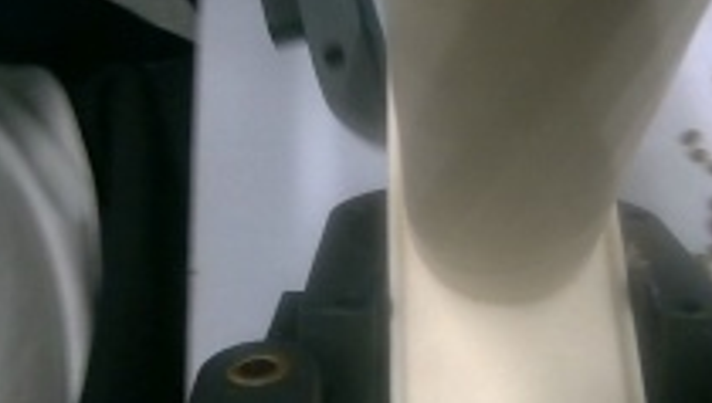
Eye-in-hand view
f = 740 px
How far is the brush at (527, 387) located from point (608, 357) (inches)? Somewhere around 0.4 in.
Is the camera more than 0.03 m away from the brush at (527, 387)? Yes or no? Yes
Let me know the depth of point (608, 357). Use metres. Around 0.079 m.
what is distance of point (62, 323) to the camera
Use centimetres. Somewhere near 22.9 cm.
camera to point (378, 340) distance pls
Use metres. Close to 0.080 m.
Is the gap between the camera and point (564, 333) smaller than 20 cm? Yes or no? Yes
